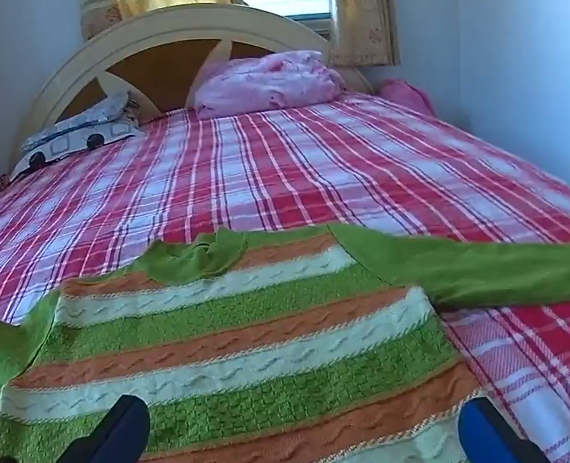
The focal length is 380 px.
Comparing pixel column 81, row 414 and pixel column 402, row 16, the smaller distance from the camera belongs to pixel column 81, row 414.
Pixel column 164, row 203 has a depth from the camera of sixty-five centimetres.
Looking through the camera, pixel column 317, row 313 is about thirty-three centimetres away.
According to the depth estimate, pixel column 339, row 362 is twenty-seven centimetres from the camera.
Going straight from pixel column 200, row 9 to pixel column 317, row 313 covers one hundred sixty-five centimetres.
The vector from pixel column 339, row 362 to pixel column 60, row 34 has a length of one hundred ninety-seven centimetres.
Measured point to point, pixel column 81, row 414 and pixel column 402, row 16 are two hundred eight centimetres apart.
